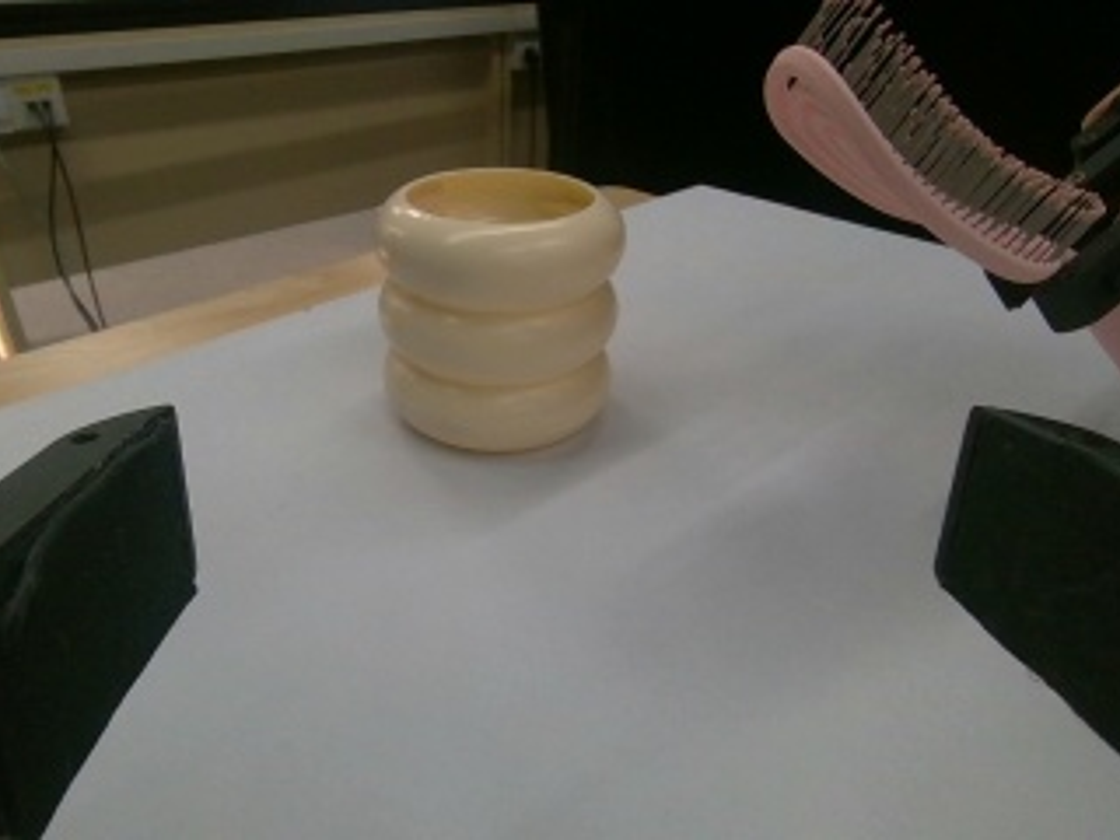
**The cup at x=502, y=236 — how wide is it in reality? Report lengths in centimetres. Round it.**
The true width of the cup at x=502, y=236 is 10 centimetres.

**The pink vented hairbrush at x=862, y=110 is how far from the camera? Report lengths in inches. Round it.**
In this image, the depth of the pink vented hairbrush at x=862, y=110 is roughly 9 inches.

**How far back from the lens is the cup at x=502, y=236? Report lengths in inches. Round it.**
The camera sees the cup at x=502, y=236 at a depth of 11 inches.

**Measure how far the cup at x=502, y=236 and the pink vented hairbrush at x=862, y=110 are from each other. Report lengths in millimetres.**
The cup at x=502, y=236 and the pink vented hairbrush at x=862, y=110 are 121 millimetres apart.

